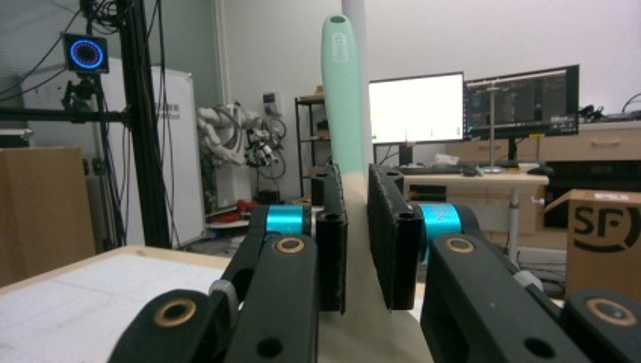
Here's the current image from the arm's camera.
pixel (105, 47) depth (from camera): 1.15 m.
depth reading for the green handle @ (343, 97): 0.13 m.
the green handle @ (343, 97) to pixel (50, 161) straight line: 2.01 m.
